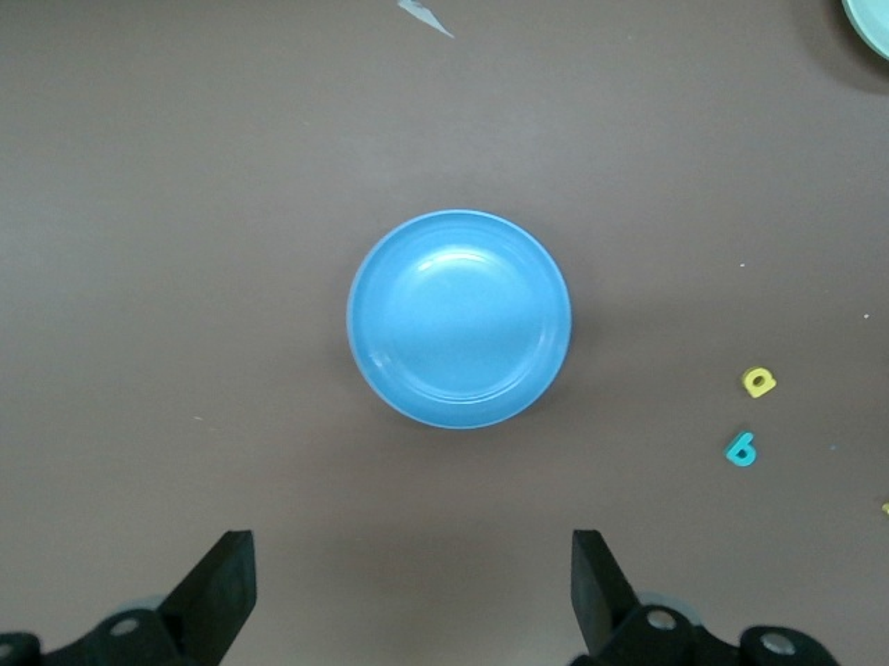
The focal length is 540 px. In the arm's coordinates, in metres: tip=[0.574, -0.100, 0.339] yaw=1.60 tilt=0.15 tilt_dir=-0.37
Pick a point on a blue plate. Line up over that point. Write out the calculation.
Blue plate: pixel (461, 308)
Spot straight below the gripper: (458, 324)
Error right in the image ≈ 0.003 m
Error up in the image ≈ 0.014 m
Image right, in the arm's axes = (cos(yaw), sin(yaw)) = (cos(1.60), sin(1.60)) = (-0.029, 1.000)
Image up, in the arm's axes = (-sin(yaw), cos(yaw)) = (-1.000, -0.029)
Move = error right * image right + error up * image up = 0.003 * (-0.029, 1.000) + 0.014 * (-1.000, -0.029) = (-0.014, 0.003) m
New position = tip + move = (0.574, -0.100) + (-0.014, 0.003) = (0.560, -0.097) m
Distance to move = sqrt((-0.014)^2 + 0.003^2) = 0.014 m
Lined up before the move (within 0.02 m)? 0.014 < 0.02, so yes
